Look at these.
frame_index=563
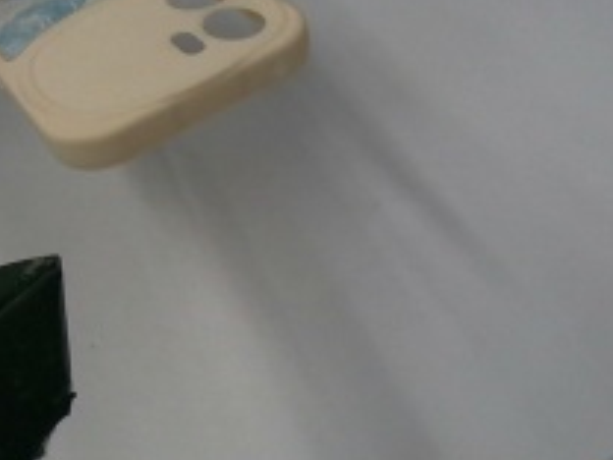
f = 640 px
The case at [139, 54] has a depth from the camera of 0.177 meters.
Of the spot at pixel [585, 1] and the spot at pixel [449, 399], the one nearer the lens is the spot at pixel [449, 399].
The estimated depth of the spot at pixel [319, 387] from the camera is 0.224 meters.
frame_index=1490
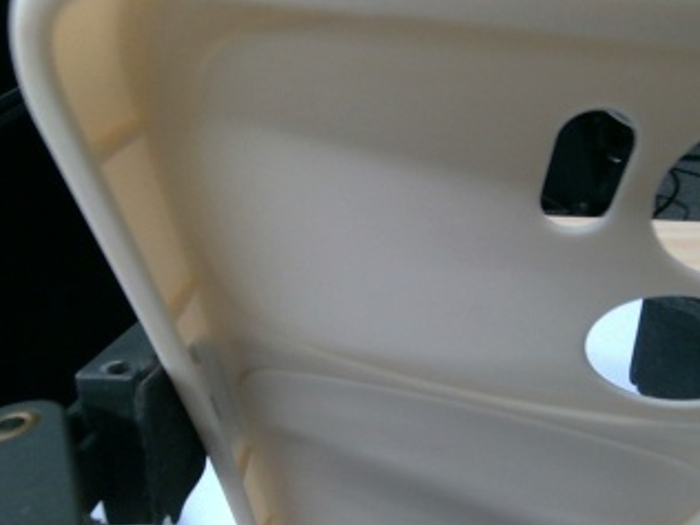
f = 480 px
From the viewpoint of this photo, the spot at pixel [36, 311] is 1.126 meters away.
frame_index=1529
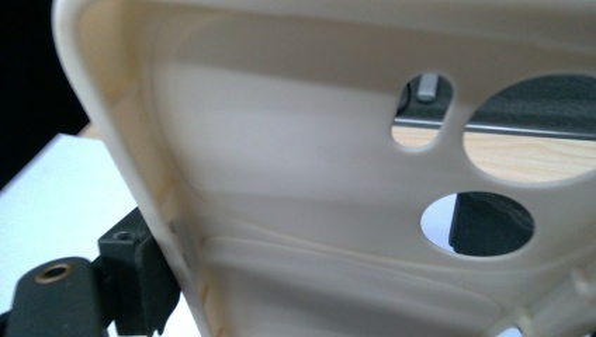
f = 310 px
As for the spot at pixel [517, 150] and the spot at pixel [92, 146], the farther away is the spot at pixel [92, 146].
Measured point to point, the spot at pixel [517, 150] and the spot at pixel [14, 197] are 0.688 meters apart.
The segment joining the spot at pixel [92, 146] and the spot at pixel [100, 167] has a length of 0.066 meters.
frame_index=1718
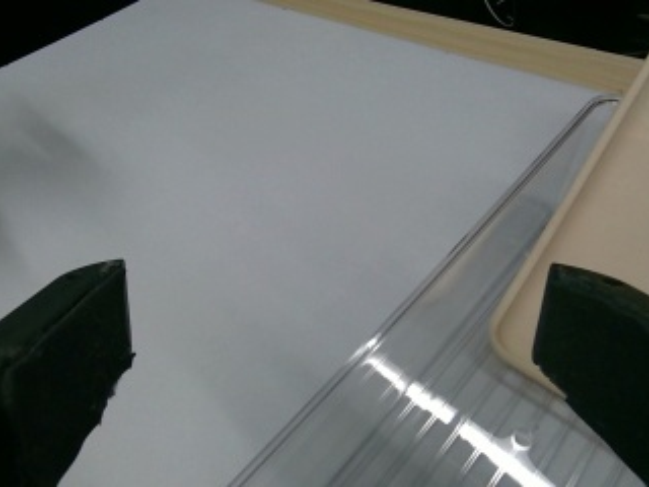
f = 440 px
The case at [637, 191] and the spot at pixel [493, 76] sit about 0.189 meters from each other.
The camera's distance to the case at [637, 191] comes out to 0.191 meters.
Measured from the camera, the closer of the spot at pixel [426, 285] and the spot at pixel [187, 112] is the spot at pixel [426, 285].
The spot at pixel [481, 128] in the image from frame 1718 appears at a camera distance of 0.311 meters.
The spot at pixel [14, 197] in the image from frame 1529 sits 0.470 meters from the camera.
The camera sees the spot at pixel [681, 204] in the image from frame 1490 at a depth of 1.225 meters.
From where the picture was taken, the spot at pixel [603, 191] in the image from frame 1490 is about 1.322 meters away.
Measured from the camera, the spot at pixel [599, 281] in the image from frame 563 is 0.231 meters away.
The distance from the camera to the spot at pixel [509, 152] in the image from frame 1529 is 0.319 meters.
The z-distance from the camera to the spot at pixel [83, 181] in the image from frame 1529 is 0.444 meters.
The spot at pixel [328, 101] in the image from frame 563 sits 0.313 meters from the camera.
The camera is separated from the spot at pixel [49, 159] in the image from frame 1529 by 0.506 meters.
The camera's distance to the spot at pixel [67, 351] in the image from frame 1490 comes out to 1.169 meters.
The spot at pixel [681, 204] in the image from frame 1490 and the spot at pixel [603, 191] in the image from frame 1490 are 0.200 meters apart.
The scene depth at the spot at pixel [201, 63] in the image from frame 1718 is 0.418 meters.
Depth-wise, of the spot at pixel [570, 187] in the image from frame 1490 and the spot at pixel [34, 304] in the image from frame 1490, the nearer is the spot at pixel [34, 304] in the image from frame 1490.
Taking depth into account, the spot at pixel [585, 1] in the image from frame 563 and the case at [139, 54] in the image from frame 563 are 0.253 meters apart.
